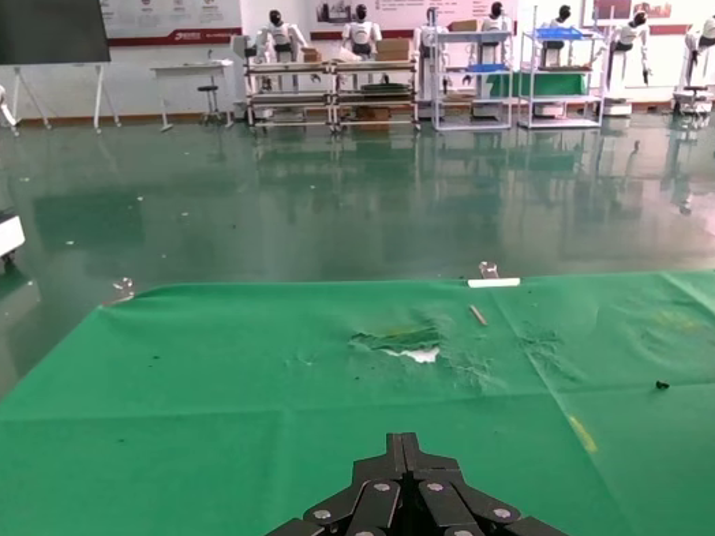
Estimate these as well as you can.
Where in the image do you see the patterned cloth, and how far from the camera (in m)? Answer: I can't find the patterned cloth in this picture.
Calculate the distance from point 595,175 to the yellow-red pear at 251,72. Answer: I'd need a view that shows the yellow-red pear, and this one doesn't.
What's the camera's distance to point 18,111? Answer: 5.50m
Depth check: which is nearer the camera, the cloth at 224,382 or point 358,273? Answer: The cloth at 224,382
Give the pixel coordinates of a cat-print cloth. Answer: No cat-print cloth in view, so I can't say.
